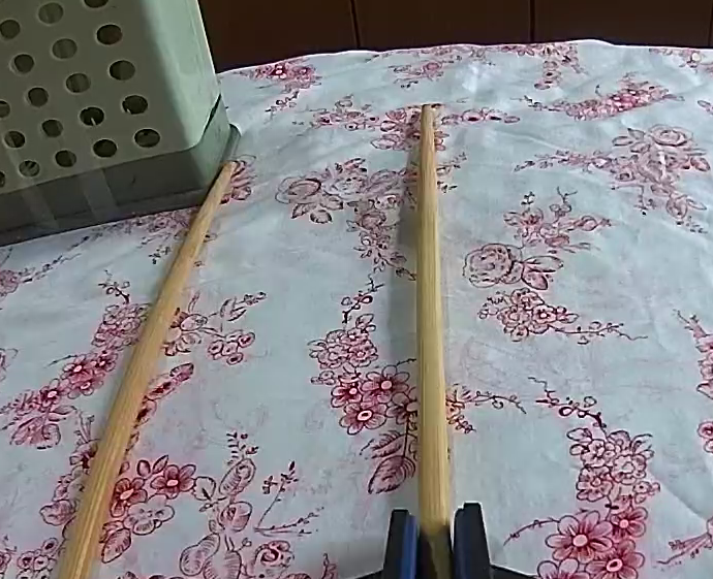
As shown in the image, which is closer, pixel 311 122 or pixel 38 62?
pixel 38 62

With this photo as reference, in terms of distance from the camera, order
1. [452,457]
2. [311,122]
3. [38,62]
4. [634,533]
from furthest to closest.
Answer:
1. [311,122]
2. [38,62]
3. [452,457]
4. [634,533]

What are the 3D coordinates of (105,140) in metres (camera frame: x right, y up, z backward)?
(-0.095, 0.058, -0.224)

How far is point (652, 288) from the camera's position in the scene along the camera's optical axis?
0.172 metres

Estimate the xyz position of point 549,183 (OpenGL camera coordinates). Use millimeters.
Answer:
(67, 39, -216)

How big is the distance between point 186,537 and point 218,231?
116 millimetres

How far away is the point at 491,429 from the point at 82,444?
109 millimetres

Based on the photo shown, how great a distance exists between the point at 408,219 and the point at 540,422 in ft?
0.297

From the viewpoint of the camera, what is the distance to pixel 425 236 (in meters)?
0.198

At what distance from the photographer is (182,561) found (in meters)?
0.130

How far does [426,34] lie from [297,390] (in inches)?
51.26

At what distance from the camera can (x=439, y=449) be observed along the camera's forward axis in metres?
0.139

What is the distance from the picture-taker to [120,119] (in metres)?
0.216

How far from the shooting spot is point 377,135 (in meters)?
0.256

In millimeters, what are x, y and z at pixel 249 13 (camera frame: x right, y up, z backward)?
(-246, 609, -1303)

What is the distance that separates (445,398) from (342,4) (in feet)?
4.259

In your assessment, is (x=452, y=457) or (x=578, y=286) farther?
(x=578, y=286)

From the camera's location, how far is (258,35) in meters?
1.338

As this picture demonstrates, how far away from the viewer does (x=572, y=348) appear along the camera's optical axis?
159 mm

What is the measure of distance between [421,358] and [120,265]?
11.9cm

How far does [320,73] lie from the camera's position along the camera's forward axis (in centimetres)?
31.3

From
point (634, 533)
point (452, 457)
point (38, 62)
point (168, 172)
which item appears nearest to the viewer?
point (634, 533)

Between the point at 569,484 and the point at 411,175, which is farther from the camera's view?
the point at 411,175
